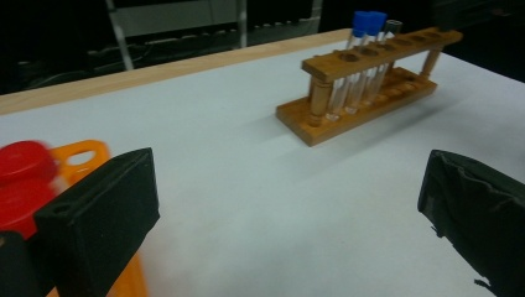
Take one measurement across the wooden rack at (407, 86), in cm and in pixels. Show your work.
Physical span ≈ 25.6 cm
Opposite edges: (278, 116), (460, 36)
Apparent span = √((460 - 278)² + (116 - 36)²) = 199 px
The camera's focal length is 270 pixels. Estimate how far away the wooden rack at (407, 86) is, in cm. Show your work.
Distance from the camera = focal length · physical span / apparent span = 270 · 25.6 / 199 = 34.7 cm
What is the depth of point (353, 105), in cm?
31.7
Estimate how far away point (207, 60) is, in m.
0.494
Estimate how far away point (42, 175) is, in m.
0.100
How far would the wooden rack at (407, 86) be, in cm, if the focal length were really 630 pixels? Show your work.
Distance from the camera = focal length · physical span / apparent span = 630 · 25.6 / 199 = 81.0 cm
